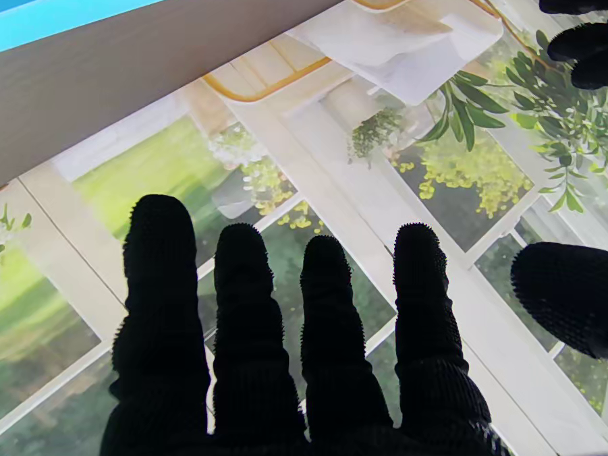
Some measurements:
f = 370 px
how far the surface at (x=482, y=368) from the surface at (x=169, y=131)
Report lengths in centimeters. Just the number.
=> 54.5
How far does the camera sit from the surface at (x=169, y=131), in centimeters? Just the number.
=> 49.4
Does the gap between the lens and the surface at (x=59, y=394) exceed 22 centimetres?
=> Yes.
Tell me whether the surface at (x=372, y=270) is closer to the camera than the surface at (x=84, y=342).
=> No.
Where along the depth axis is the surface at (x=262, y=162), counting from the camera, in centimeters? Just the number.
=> 51.0
